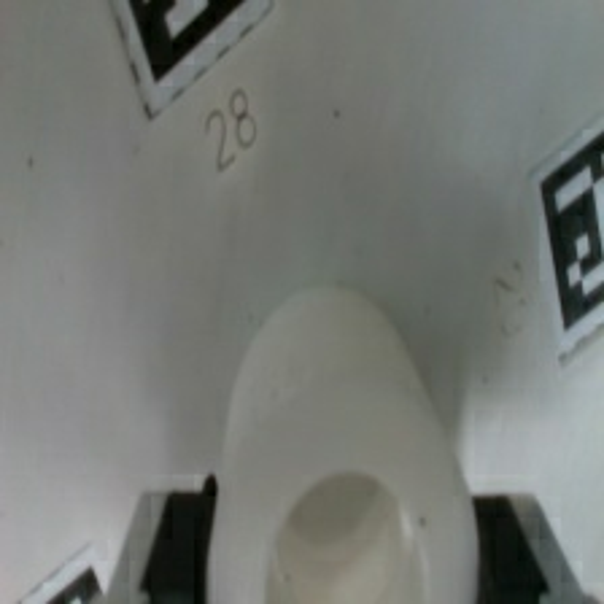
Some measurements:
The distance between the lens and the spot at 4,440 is 9.4 centimetres.
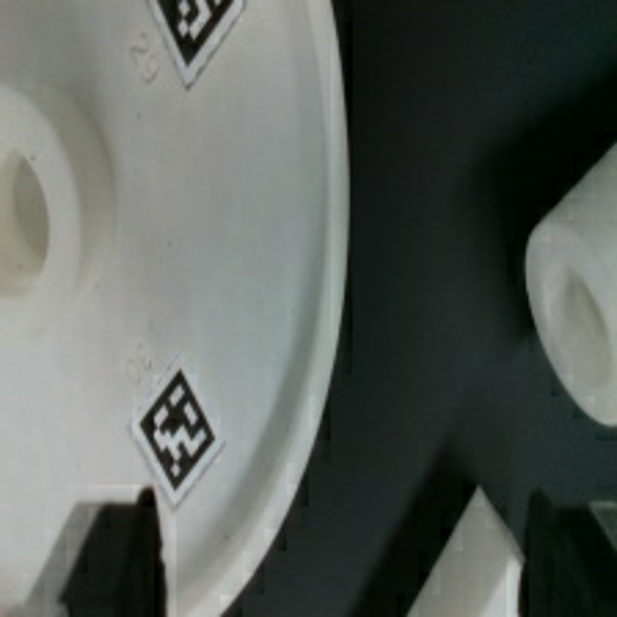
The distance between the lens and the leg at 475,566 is 16.2 centimetres.
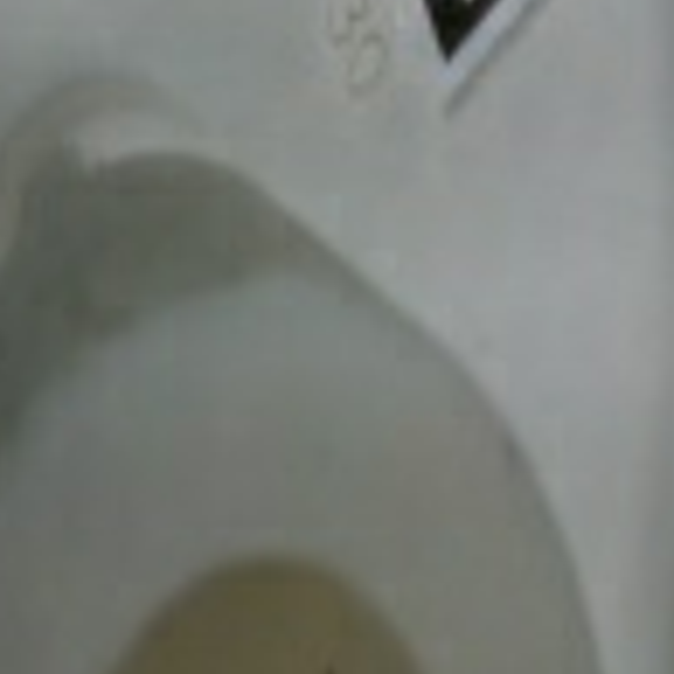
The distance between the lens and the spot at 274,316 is 6.4 centimetres.
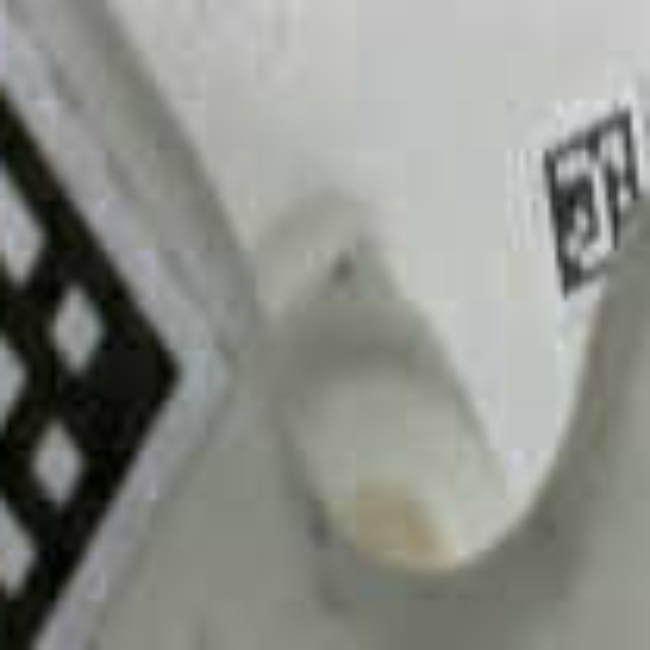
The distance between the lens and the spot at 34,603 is 6.7 centimetres.
